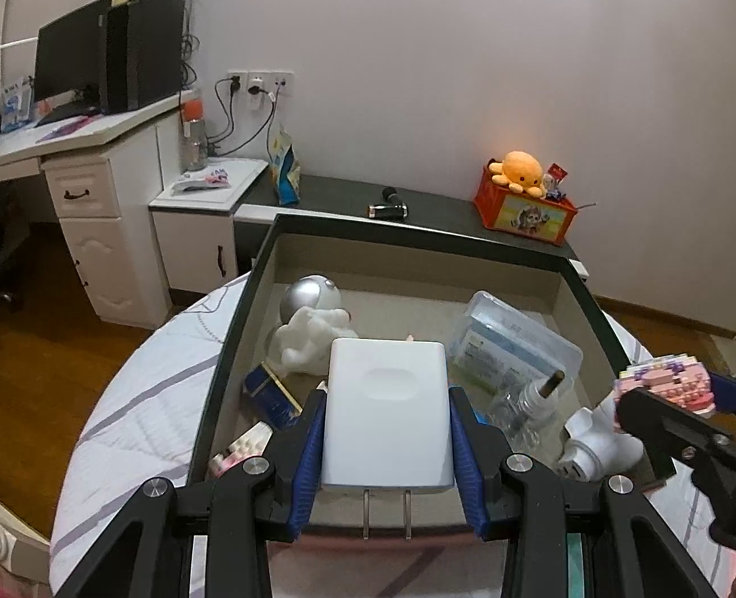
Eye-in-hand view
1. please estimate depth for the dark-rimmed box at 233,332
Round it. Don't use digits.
Nineteen centimetres.
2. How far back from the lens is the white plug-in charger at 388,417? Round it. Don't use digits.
Ten centimetres.
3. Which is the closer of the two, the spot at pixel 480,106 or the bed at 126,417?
The bed at 126,417.
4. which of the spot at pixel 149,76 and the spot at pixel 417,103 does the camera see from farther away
The spot at pixel 417,103.
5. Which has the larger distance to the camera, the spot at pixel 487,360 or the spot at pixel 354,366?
The spot at pixel 487,360.
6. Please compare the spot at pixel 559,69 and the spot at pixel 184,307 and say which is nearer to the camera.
The spot at pixel 559,69.
